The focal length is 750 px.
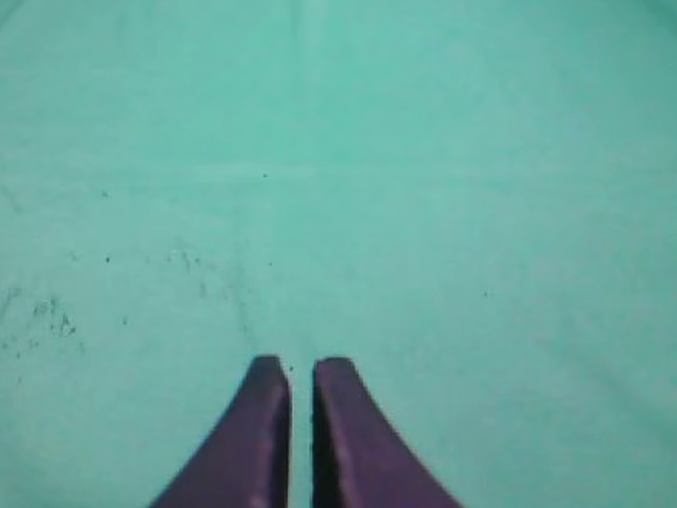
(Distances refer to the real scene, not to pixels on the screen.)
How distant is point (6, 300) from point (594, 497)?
0.828ft

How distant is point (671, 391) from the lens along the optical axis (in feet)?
0.943

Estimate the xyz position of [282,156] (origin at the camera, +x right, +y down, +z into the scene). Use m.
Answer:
(-0.031, -0.054, 0.413)

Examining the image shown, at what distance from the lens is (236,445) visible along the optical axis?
8.9cm

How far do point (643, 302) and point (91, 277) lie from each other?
0.788 ft

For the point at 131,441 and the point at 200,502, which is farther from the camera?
the point at 131,441

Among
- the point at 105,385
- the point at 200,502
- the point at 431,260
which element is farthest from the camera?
the point at 431,260

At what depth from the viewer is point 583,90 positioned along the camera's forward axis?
446 millimetres

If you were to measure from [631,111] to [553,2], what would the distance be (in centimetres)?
14.9

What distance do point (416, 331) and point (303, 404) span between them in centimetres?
5.6

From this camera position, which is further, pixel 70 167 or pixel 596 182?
pixel 70 167

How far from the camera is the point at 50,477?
27.2cm

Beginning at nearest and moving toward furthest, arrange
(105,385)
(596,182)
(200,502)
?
1. (200,502)
2. (105,385)
3. (596,182)

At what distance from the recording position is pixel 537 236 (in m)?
0.353

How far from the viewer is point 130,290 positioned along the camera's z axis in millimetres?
340

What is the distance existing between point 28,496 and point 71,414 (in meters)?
0.034

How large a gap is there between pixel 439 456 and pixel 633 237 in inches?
5.77

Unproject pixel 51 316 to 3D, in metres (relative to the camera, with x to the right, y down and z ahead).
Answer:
(-0.126, 0.027, 0.331)

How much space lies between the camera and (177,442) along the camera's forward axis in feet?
0.918

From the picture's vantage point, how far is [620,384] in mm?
291

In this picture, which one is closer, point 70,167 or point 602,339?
point 602,339

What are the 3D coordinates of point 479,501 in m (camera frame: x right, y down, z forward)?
(0.046, 0.080, 0.259)

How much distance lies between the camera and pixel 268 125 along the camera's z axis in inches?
17.21
